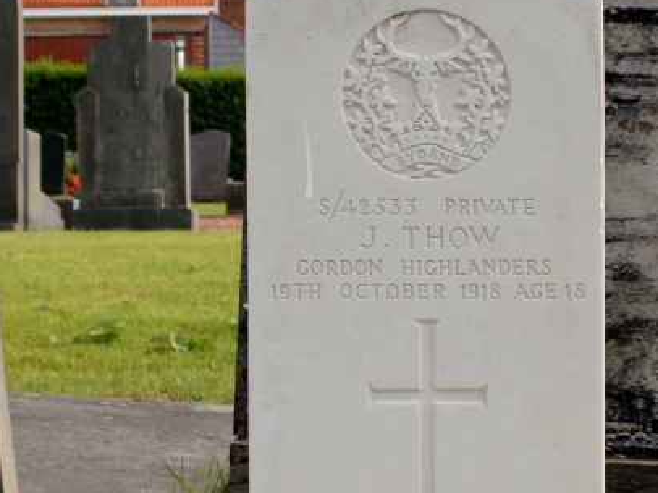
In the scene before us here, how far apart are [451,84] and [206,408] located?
12.5 ft

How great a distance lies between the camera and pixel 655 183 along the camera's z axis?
14.0 feet

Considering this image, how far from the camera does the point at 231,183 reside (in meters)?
23.6

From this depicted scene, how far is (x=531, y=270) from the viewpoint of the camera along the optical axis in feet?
10.5

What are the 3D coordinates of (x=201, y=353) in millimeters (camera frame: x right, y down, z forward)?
(-693, 581, 7978)

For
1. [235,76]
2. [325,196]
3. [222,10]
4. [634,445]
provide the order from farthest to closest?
[222,10], [235,76], [634,445], [325,196]

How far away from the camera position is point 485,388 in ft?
10.6

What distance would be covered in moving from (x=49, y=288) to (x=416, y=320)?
751 cm

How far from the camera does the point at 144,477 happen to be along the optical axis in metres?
5.28

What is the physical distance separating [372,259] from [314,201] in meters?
0.18

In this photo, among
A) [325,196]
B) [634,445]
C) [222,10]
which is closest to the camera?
[325,196]

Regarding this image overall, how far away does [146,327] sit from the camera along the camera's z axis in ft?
28.7

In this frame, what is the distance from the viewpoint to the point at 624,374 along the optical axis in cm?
431

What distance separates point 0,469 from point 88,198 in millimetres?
13920

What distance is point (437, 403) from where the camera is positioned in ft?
10.6

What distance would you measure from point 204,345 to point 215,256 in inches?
197

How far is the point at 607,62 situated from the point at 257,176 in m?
1.51

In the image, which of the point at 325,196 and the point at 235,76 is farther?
the point at 235,76

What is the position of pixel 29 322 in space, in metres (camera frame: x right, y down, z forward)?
(-1.81, 0.46, 8.93)

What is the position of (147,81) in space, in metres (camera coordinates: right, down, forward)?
(-2.13, -1.95, 17.44)

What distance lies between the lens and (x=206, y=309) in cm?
947

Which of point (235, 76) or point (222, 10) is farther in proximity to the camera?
point (222, 10)
